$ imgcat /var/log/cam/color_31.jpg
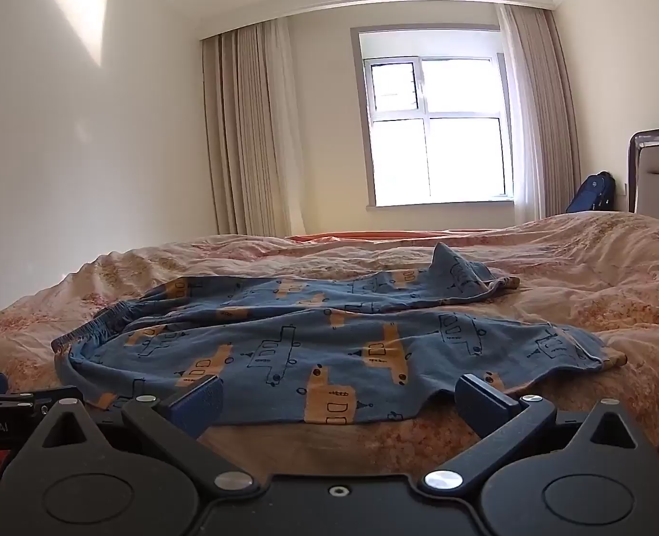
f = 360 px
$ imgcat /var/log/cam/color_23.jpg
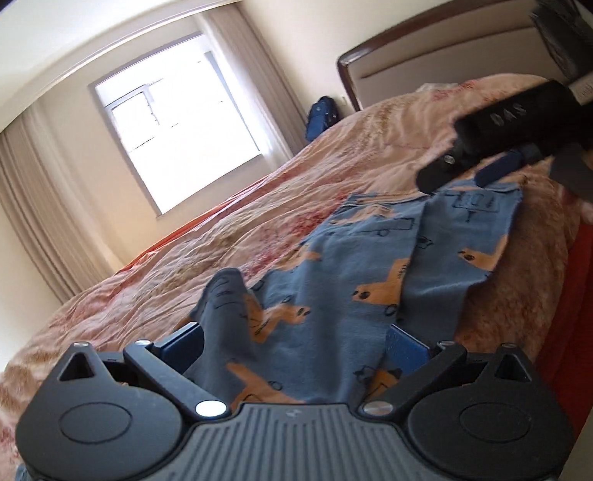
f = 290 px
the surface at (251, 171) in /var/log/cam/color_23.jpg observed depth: 2.91 metres
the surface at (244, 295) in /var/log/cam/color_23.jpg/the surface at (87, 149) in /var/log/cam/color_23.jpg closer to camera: the surface at (244, 295) in /var/log/cam/color_23.jpg
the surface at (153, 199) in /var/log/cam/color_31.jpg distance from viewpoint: 2.25 metres
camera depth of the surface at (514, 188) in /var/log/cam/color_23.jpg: 0.21 metres
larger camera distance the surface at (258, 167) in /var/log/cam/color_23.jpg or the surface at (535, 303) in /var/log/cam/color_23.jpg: the surface at (258, 167) in /var/log/cam/color_23.jpg
